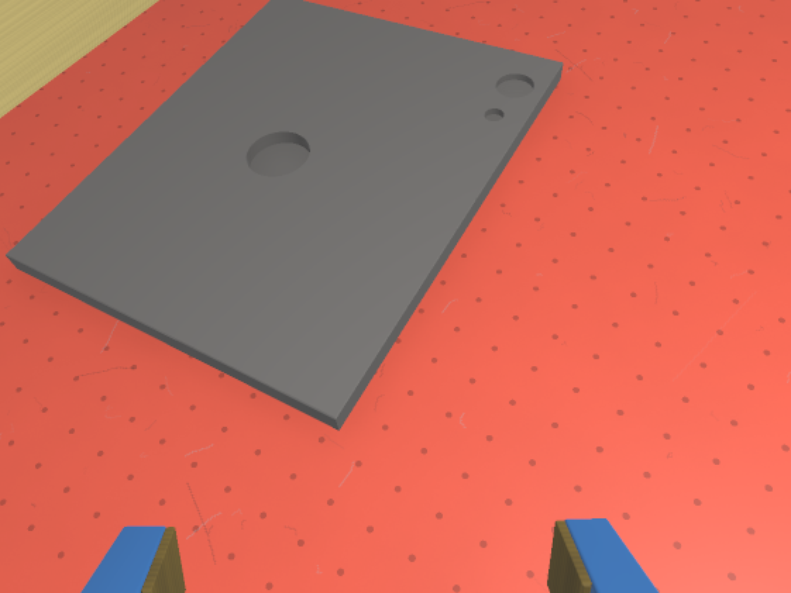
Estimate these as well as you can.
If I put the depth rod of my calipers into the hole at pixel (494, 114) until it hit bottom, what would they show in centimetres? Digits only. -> 0.3
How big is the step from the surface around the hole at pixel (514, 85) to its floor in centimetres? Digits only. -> 0.3
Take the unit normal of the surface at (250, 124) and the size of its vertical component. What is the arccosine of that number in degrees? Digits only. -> 0
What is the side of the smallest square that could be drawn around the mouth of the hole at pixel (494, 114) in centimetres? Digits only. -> 0.9
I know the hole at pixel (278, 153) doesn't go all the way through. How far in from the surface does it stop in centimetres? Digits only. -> 0.7
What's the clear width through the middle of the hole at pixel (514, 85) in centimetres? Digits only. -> 1.8
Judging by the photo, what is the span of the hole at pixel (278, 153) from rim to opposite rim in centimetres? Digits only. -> 3.1
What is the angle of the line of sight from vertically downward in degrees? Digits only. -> 36
